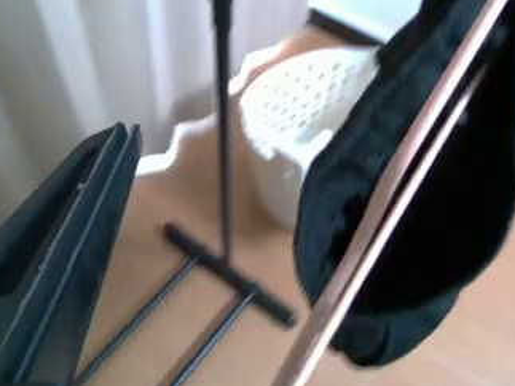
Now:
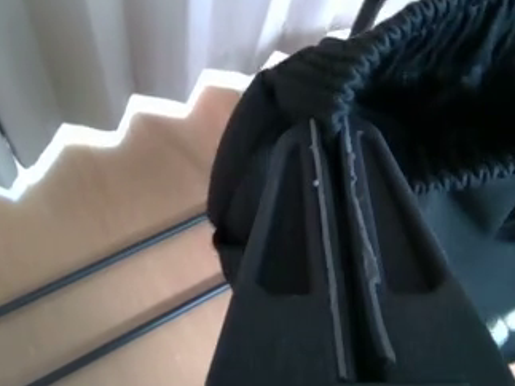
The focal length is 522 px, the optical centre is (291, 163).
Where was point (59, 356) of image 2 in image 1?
out of view
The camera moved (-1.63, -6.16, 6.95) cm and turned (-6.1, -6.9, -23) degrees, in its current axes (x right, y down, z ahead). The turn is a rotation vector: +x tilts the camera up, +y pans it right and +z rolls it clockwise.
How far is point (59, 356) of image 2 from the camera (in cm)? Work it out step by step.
Same point in image 1: out of view, so can't triangulate
Estimated depth ≈ 103.8 cm
